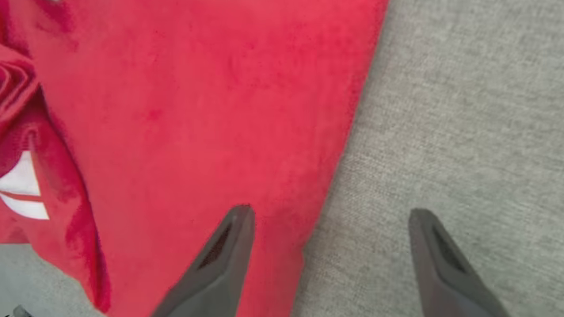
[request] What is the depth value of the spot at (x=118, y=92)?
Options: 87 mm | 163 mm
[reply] 163 mm
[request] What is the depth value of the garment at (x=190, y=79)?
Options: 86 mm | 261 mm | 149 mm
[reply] 149 mm
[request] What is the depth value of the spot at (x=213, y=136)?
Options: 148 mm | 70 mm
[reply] 148 mm
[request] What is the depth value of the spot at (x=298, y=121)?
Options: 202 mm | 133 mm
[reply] 133 mm
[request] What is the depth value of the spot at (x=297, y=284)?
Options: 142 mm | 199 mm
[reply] 142 mm
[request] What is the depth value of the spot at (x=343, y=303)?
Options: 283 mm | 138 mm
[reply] 138 mm
